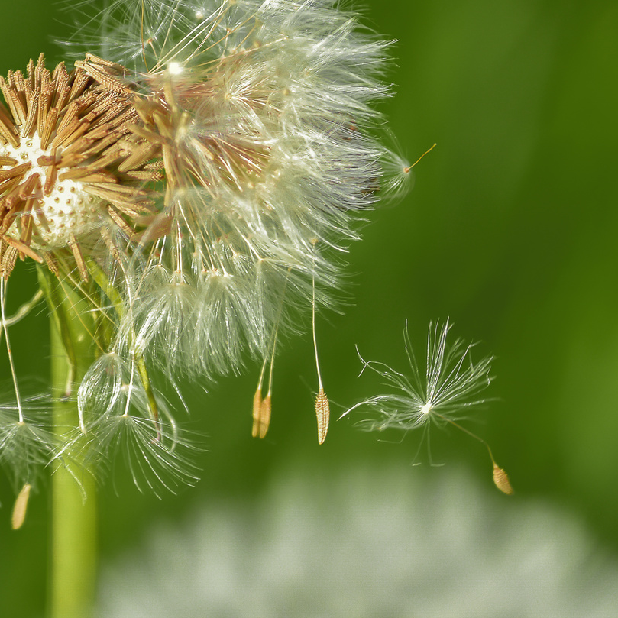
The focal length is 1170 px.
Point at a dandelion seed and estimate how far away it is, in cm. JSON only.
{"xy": [430, 392], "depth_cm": 9.3}
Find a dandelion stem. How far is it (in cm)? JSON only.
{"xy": [72, 473], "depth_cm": 7.9}
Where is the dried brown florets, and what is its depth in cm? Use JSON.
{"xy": [53, 166], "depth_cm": 7.3}
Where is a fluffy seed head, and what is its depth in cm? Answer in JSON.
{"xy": [234, 112], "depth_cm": 7.9}
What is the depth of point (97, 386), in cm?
8.2
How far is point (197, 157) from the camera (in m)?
0.08
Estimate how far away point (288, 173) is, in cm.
7.8
